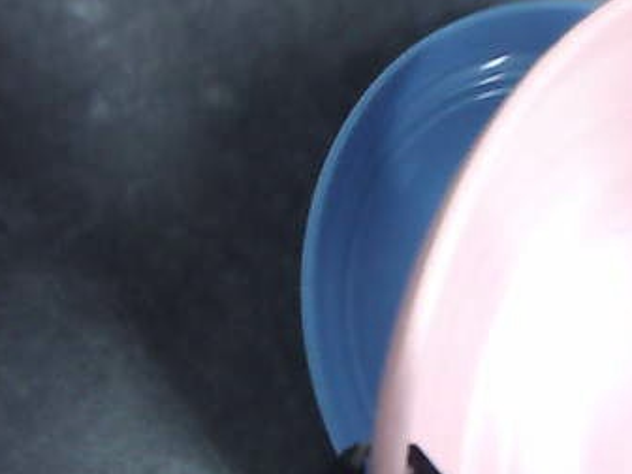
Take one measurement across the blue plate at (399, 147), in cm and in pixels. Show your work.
True size ≈ 12.2 cm
Edges: (310, 371), (496, 7)
Apparent size = √((496 − 310)² + (371 − 7)²) = 409 px
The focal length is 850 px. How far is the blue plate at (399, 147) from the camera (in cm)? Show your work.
Distance = focal length × true size / apparent size = 850 × 12.2 / 409 = 25.4 cm
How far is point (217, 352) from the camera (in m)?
0.243
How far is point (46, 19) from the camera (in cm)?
24.5
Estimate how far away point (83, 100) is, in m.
0.244
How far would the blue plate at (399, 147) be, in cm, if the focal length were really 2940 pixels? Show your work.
Distance = focal length × true size / apparent size = 2940 × 12.2 / 409 = 87.7 cm
